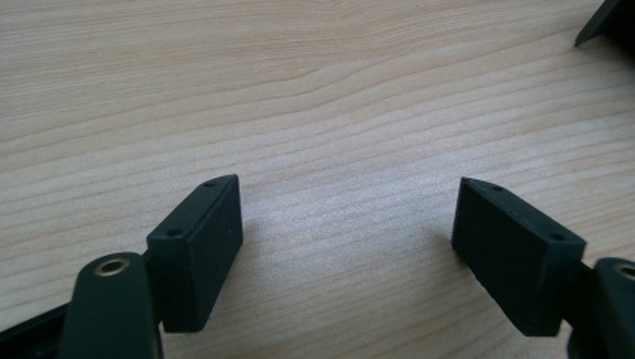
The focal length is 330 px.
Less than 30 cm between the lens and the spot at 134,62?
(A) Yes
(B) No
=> A
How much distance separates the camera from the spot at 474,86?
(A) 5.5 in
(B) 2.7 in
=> A
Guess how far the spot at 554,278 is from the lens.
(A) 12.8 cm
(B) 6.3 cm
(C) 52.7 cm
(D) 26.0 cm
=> B
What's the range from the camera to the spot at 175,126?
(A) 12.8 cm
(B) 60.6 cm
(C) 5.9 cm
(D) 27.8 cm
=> A
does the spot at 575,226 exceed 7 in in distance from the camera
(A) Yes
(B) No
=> B
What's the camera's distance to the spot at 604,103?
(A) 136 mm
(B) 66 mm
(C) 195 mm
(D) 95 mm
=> A
